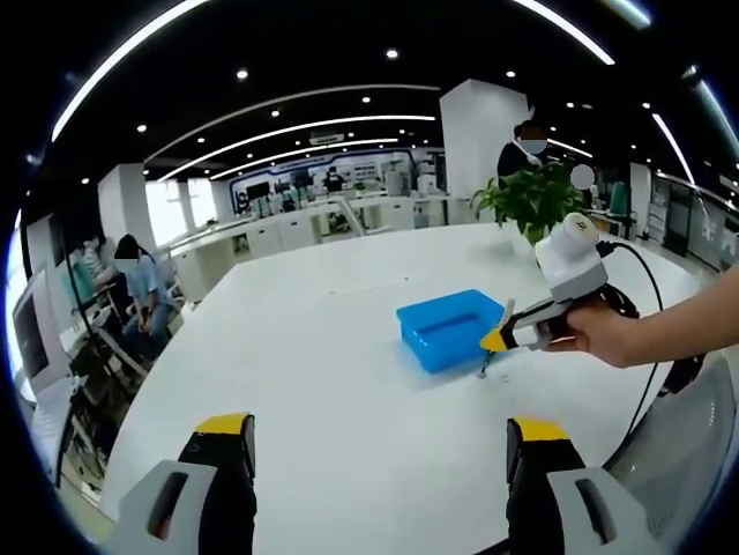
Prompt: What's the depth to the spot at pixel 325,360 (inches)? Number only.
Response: 15.4

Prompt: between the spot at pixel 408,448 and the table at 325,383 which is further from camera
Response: table at 325,383

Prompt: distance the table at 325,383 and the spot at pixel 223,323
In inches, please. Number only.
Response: 15.1

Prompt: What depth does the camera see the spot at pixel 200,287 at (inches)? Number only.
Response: 99.2

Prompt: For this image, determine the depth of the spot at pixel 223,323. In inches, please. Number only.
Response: 21.1

